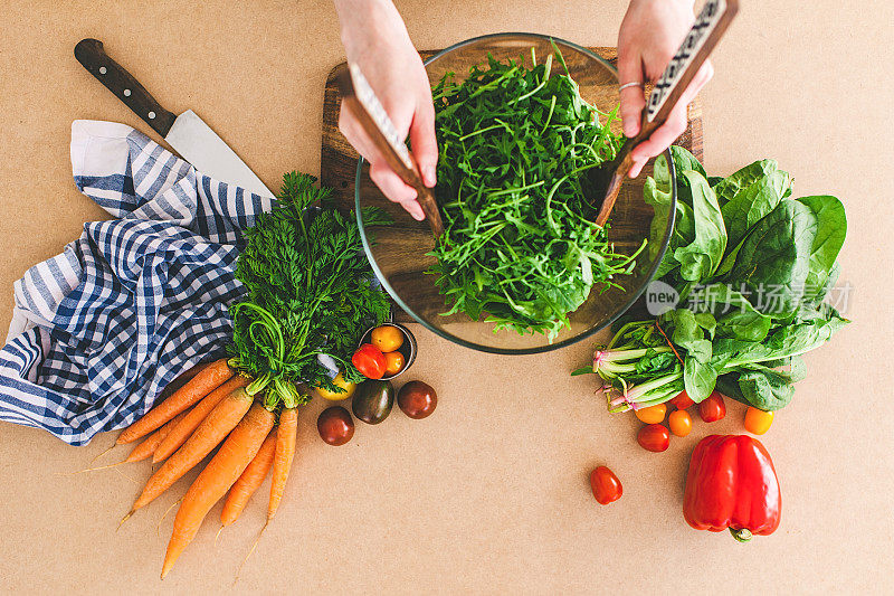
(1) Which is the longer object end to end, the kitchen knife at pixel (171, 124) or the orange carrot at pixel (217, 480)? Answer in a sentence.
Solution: It'd be the kitchen knife.
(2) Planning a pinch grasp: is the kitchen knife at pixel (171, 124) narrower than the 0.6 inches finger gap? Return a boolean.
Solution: false
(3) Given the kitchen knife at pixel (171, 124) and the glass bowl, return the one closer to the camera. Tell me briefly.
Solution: the glass bowl
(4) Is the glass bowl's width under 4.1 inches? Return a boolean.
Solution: false
